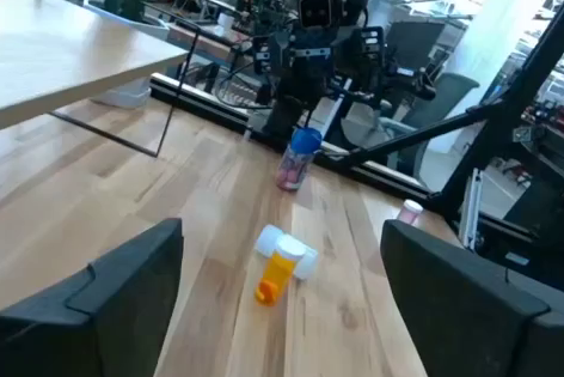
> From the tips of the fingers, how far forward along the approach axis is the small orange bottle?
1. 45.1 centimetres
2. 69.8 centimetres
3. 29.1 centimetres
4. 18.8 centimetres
4
